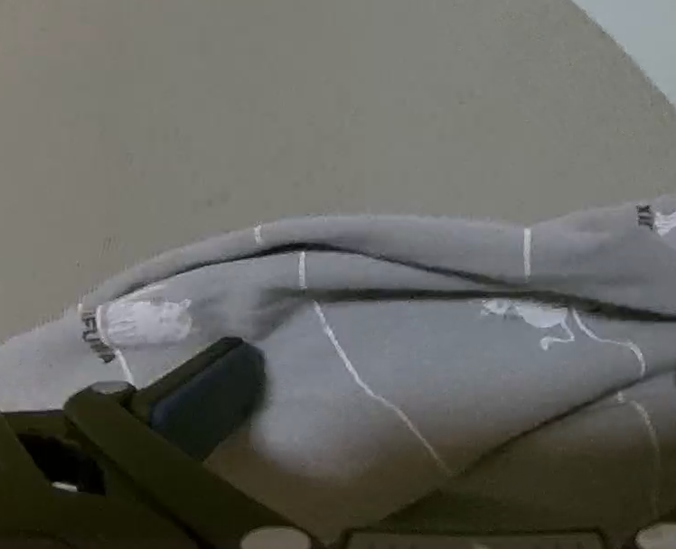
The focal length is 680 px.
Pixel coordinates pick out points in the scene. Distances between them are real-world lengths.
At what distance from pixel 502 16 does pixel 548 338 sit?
10.8 centimetres

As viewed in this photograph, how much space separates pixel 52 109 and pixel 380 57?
102 millimetres

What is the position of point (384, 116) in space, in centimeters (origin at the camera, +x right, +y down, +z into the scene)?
(1.3, -4.4, 18.6)

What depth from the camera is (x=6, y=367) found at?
0.484 ft

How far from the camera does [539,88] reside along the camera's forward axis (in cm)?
18.8

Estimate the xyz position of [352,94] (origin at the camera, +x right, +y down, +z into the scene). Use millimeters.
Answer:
(4, -51, 188)

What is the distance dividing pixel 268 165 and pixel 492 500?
10.3cm

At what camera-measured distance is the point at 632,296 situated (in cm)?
14.9

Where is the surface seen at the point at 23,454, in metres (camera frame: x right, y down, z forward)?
(-0.042, 0.024, 0.079)

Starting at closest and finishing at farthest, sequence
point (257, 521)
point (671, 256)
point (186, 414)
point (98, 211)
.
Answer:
point (257, 521) < point (186, 414) < point (671, 256) < point (98, 211)

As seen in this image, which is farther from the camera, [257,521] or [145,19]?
[145,19]

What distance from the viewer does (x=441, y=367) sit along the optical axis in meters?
0.150

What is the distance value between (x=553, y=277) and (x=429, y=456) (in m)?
0.050

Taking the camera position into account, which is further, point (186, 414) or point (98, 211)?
point (98, 211)

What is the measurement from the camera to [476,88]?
0.188 m

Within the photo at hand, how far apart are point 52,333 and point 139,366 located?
0.90 inches

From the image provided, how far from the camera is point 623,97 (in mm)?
187

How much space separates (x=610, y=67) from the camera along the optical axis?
0.191m

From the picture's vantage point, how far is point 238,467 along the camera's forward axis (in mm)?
144

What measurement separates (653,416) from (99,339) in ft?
0.421

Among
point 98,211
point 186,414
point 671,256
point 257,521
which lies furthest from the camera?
point 98,211

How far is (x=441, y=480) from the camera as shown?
14.1 centimetres

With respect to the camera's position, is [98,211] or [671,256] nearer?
[671,256]
